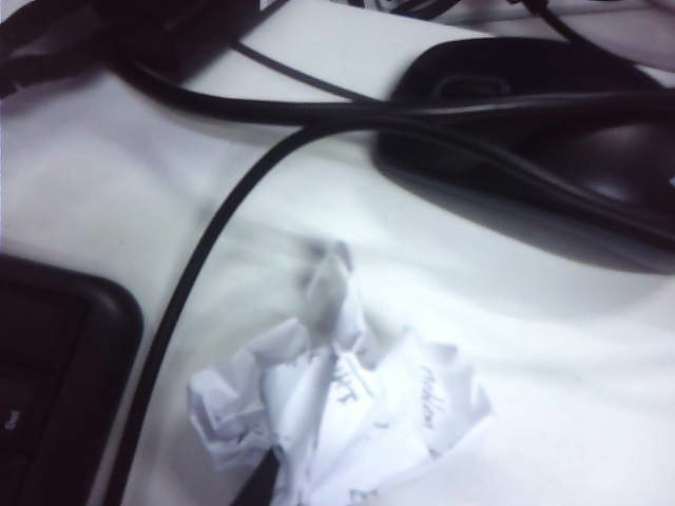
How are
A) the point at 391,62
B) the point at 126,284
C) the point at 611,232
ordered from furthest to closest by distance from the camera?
the point at 391,62, the point at 126,284, the point at 611,232

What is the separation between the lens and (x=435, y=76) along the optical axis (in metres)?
0.149

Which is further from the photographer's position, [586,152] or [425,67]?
[425,67]

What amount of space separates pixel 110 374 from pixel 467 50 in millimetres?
137

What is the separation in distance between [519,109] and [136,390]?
0.119 meters

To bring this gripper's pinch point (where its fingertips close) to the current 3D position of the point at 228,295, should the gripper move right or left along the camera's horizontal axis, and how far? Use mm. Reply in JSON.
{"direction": "left", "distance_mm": 25}

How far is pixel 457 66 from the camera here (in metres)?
0.147

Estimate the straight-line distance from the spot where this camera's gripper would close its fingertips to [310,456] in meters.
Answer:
0.009

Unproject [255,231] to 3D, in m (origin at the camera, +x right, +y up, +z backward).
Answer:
(-0.027, 0.007, -0.145)

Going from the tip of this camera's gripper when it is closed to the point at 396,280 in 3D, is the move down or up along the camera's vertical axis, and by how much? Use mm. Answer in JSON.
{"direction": "up", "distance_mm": 30}

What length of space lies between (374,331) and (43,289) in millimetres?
86

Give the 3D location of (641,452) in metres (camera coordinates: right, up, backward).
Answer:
(0.083, -0.056, -0.135)

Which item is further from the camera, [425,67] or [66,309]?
[425,67]

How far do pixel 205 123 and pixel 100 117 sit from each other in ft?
0.104

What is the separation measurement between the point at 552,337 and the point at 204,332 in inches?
4.00

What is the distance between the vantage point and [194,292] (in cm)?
13.8

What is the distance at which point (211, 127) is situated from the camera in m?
0.154

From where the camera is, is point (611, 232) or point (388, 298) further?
point (388, 298)

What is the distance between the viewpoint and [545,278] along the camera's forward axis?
0.149 metres

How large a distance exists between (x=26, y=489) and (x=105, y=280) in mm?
51

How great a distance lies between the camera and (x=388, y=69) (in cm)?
16.7

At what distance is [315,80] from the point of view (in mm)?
163

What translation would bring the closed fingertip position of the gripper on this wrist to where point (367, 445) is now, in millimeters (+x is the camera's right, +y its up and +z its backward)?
(13, 0, -1)

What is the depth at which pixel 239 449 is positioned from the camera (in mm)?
111

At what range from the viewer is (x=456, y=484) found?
0.129 m

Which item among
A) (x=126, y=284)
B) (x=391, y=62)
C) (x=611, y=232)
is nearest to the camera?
(x=611, y=232)

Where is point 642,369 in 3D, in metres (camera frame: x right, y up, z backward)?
(0.088, -0.034, -0.143)
